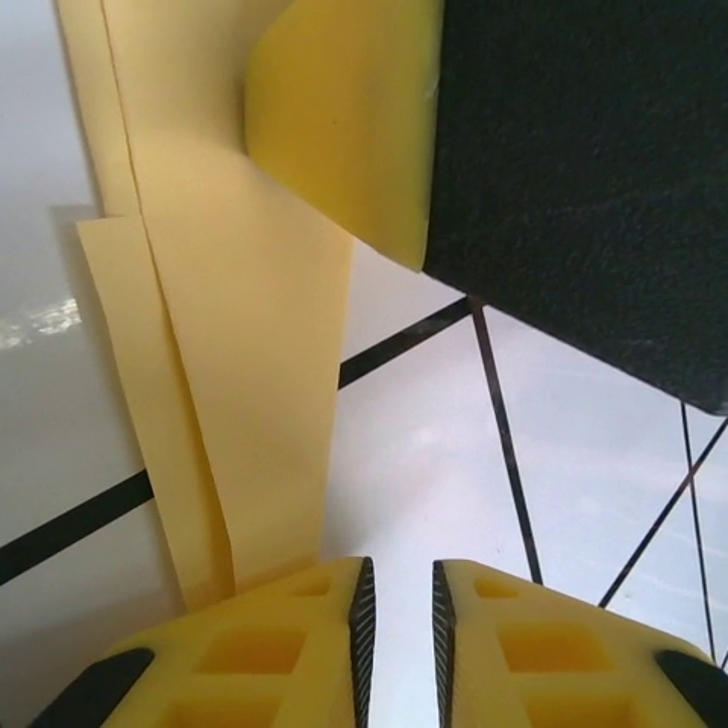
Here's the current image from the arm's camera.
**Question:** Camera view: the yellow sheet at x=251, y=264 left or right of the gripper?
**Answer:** Left

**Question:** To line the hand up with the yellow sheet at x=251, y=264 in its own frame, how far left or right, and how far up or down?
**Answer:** 2.2 cm left, 4.7 cm up

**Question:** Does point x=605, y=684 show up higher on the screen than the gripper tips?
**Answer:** No

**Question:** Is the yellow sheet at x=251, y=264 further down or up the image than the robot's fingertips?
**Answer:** Up

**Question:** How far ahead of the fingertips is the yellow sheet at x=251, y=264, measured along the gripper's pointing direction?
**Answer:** Approx. 1.6 cm

